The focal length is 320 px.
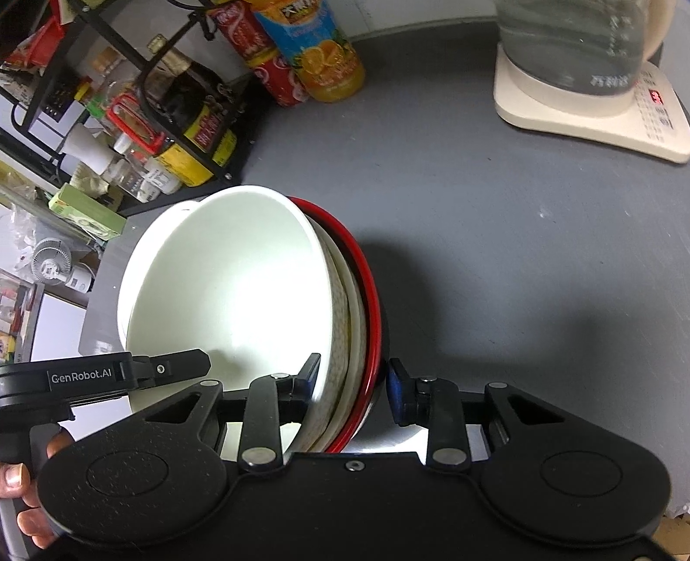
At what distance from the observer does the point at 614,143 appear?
7.17 inches

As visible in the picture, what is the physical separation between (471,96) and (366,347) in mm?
297

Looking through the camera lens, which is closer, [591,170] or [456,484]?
[456,484]

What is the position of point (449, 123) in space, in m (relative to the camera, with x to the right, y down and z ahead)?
(0.102, -0.156, 0.279)

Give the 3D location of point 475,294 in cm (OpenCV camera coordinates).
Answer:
(9.1, 0.9, 21.1)

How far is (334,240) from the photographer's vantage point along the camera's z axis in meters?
0.138

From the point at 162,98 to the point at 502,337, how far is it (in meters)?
0.416

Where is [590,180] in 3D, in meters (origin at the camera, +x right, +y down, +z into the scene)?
(0.198, -0.083, 0.195)

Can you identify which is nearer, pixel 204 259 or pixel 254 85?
pixel 204 259

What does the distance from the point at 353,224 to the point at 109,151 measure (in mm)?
483

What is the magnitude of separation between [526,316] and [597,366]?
0.062 meters

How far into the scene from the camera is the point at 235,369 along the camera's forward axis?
18.2cm

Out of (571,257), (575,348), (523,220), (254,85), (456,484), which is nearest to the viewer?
(456,484)

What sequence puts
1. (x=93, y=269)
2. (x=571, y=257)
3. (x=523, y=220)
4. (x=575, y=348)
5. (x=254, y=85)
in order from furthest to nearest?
(x=93, y=269), (x=254, y=85), (x=523, y=220), (x=571, y=257), (x=575, y=348)

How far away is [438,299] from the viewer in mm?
223

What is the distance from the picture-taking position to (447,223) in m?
0.241

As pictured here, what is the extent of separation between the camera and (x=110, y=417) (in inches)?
14.91

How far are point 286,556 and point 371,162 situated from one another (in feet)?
1.031

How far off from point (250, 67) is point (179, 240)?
32.1 centimetres

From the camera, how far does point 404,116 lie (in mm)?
309

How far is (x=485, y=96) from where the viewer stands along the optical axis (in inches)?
10.68

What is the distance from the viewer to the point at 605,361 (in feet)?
0.498
